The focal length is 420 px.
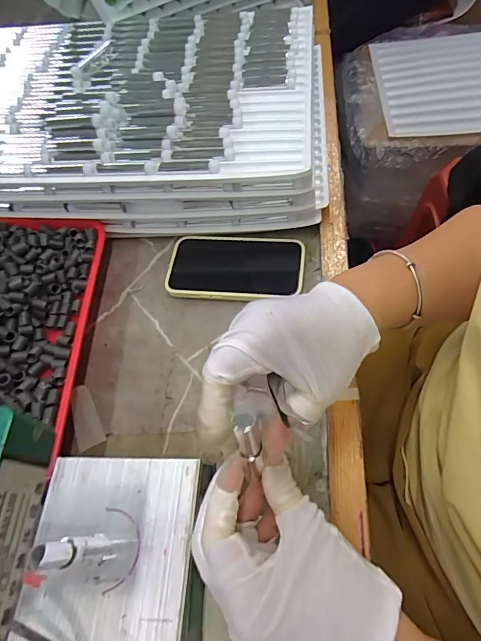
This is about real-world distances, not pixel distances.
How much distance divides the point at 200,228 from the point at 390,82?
0.68 meters

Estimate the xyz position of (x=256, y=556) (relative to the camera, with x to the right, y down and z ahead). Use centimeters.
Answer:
(1.0, 12.5, 24.9)

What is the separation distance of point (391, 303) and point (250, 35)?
42.7cm

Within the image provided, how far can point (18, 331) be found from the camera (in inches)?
17.98

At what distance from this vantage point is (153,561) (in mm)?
332

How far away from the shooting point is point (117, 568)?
1.099 feet

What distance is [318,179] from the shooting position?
18.63 inches

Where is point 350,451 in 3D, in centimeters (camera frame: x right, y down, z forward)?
(9.3, 10.5, 36.1)

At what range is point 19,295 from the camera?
0.46 meters

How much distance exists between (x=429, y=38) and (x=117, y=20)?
768 millimetres

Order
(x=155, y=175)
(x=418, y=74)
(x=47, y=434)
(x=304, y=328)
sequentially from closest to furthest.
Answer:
(x=47, y=434)
(x=304, y=328)
(x=155, y=175)
(x=418, y=74)

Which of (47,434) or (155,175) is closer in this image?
(47,434)

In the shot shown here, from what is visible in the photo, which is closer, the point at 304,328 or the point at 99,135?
the point at 304,328

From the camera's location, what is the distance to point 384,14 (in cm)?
90.9

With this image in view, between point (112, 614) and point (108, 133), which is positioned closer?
point (112, 614)

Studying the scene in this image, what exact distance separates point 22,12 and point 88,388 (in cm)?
77.9

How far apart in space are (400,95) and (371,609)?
3.010 feet

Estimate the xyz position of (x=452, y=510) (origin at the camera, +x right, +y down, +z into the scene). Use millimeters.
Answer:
(153, 132, 311)

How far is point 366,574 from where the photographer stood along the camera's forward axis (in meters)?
0.25

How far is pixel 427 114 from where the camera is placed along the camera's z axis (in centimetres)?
80.5

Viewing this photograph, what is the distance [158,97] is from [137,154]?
0.09 m

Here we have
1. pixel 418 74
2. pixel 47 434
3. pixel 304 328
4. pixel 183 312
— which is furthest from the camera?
pixel 418 74

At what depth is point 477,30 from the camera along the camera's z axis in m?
0.89
